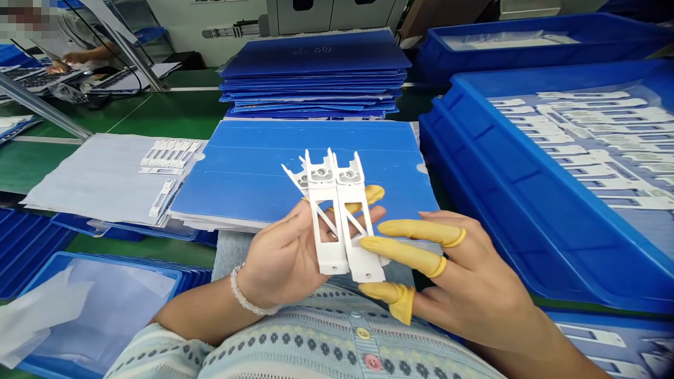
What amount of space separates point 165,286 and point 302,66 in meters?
1.07

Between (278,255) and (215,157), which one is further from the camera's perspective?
(215,157)

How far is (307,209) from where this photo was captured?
6.61 inches

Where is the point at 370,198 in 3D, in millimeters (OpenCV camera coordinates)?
(26, 10, 194)

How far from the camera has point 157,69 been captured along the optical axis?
2.574 feet

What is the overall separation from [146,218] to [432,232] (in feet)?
1.86

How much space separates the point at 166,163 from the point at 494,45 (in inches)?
50.62

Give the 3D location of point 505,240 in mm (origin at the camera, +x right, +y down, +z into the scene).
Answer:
(265, 112, 453)

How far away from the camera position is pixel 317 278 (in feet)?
0.57

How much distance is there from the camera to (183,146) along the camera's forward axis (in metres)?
0.46

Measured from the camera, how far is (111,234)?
0.69 metres

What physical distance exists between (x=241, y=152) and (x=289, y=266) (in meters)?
0.36

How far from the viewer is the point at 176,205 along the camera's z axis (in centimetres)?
29.9

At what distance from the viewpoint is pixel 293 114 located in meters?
0.56

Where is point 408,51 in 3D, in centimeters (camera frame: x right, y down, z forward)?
(34.1, -95.6, 110.6)

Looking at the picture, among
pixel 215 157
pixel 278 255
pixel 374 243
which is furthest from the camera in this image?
pixel 215 157

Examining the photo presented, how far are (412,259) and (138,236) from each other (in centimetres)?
156.1

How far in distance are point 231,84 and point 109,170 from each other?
52.5 centimetres

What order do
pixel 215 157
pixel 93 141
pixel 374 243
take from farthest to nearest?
pixel 93 141
pixel 215 157
pixel 374 243

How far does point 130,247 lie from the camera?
962mm

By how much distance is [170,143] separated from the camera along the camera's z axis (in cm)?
46.1

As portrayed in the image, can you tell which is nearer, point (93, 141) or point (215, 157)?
point (215, 157)
